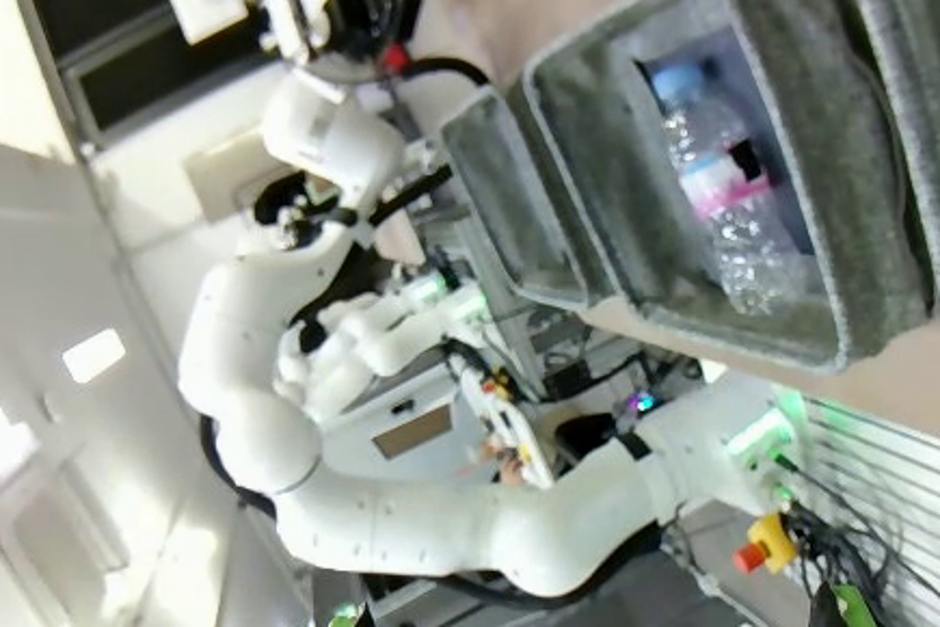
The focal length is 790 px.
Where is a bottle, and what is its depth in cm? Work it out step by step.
Position in the image: (755, 254)
Edges: (673, 68), (778, 310)
Size in pixels = sqrt((778 - 673)**2 + (310 - 68)**2) = 264 px
Actual size ~ 17.3 cm
Distance from the camera = focal length * actual size / size in pixels = 790 * 17.3 / 264 = 51.8 cm
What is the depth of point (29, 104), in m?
4.410
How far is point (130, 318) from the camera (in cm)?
503.1
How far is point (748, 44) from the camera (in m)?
0.320
